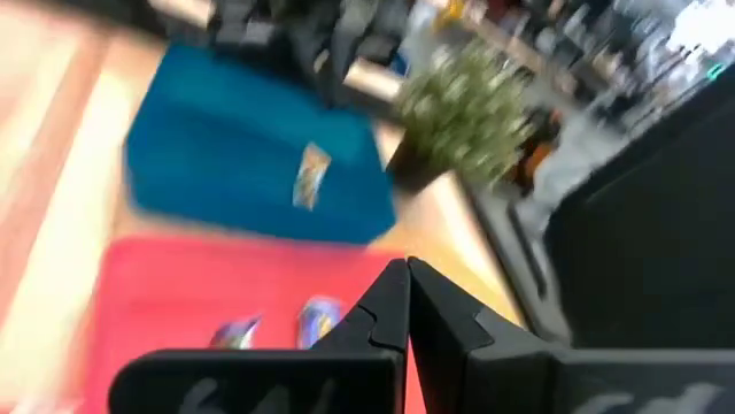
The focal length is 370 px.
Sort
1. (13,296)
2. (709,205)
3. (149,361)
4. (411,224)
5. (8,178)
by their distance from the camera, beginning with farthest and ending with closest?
(709,205) > (411,224) > (8,178) > (13,296) > (149,361)

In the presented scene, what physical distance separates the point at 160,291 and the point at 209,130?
199 mm

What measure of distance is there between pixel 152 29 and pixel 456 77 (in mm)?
371

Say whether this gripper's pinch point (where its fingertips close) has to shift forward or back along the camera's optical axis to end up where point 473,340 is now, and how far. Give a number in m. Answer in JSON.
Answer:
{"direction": "back", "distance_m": 0.049}

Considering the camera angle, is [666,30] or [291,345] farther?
[666,30]

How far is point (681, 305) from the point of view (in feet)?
5.843

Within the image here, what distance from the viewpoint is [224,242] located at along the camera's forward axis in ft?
1.117

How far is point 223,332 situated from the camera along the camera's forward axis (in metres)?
0.284

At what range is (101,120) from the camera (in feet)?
1.147

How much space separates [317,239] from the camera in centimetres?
38.1

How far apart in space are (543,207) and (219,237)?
303.1 cm

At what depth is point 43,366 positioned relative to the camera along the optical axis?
22.5 cm

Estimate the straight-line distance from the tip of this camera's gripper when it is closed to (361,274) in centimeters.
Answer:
29.9

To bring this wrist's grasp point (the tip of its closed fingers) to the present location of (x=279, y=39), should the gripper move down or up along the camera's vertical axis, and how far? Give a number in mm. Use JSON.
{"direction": "up", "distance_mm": 168}

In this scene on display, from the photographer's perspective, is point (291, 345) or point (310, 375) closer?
point (310, 375)

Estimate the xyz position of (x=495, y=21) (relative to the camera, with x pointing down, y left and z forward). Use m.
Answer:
(-1.246, -0.832, 2.443)

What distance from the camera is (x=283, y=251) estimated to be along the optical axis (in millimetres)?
368

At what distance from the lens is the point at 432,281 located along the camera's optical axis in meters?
0.088

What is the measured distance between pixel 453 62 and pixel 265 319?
346mm

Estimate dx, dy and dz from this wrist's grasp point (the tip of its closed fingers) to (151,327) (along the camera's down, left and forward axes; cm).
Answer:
(6.7, 17.0, 15.8)

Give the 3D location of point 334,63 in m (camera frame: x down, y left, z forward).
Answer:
(-0.127, 0.031, 0.324)

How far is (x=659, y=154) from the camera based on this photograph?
223.2 centimetres

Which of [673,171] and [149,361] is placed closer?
[149,361]

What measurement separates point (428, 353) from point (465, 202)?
1.868ft

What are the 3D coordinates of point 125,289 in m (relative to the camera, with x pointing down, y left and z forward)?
(0.059, 0.182, 0.273)

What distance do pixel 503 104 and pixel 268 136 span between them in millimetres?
284

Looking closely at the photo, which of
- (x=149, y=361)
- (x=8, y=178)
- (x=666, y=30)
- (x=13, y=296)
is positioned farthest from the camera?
(x=666, y=30)
